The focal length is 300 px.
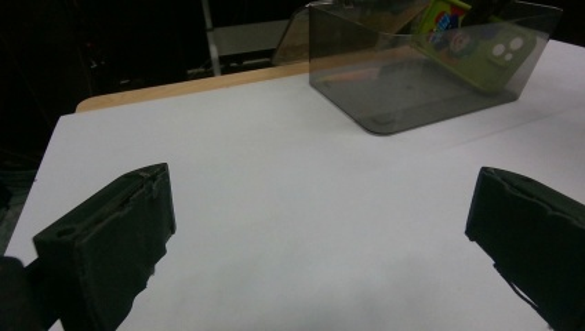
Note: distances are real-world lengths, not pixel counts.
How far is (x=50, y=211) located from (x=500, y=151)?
393 mm

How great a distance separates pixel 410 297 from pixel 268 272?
8.5 centimetres

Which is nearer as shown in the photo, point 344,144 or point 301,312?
point 301,312

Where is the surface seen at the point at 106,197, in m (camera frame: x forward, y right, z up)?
(0.067, -0.042, -0.007)

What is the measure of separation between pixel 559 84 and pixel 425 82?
10.29 inches

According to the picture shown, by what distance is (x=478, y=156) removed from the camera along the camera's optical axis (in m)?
0.28

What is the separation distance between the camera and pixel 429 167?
266 millimetres

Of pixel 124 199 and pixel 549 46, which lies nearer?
pixel 124 199

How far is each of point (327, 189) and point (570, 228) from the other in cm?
18.7

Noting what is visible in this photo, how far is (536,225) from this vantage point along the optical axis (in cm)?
6.7

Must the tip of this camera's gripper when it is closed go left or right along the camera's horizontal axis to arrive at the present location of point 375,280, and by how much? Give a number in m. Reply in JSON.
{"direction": "right", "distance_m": 0.041}

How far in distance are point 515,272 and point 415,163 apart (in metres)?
0.21

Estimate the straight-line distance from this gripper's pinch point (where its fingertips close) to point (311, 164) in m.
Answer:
0.16

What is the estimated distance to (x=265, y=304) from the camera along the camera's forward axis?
171 mm

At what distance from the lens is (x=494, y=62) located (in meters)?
0.31

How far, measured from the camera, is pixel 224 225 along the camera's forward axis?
0.715ft

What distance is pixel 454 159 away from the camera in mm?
275

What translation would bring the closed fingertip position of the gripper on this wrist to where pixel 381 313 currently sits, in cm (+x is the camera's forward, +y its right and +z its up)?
(5.2, 4.0, -7.5)

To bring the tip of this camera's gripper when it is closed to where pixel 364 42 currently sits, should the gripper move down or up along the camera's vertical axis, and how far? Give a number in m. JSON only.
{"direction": "up", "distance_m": 0.122}

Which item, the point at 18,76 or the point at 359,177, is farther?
the point at 18,76

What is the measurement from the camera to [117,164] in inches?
10.88

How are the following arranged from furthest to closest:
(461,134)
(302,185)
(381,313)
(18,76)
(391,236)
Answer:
(18,76), (461,134), (302,185), (391,236), (381,313)

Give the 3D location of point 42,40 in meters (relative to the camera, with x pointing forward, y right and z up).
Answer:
(1.082, -0.911, 0.456)

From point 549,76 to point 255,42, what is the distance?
1.51 metres

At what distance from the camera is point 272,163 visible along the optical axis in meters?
0.27

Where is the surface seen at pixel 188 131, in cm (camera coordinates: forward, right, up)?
(31.9, -11.1, 3.7)

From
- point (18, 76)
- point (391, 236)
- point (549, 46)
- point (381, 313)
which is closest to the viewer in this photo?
point (381, 313)
